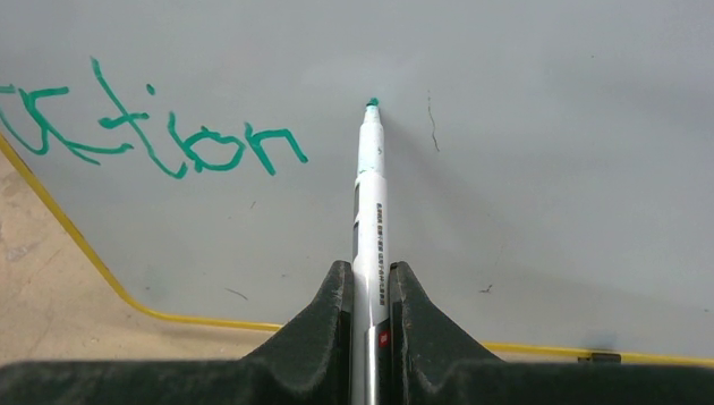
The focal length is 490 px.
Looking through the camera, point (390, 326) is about 114 millimetres away.
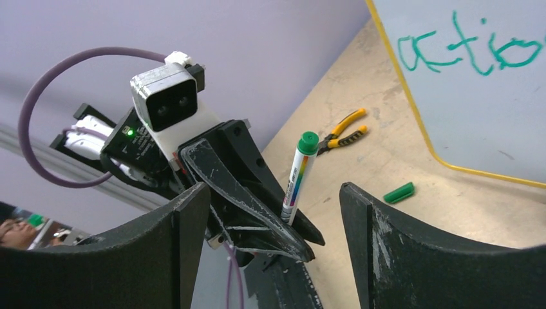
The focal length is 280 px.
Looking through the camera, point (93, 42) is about 610 millimetres away.
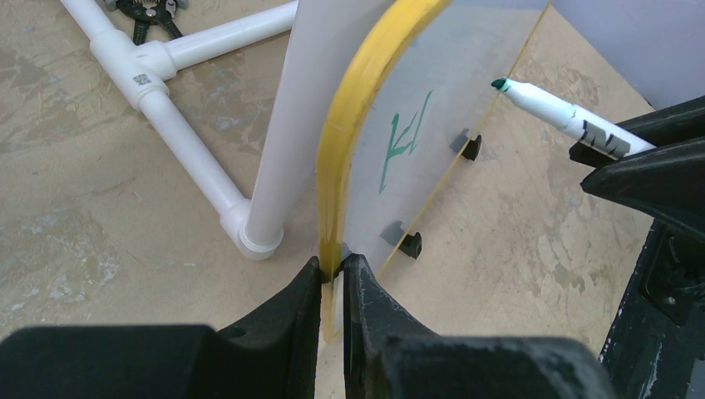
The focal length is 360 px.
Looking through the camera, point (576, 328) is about 403 millimetres away.
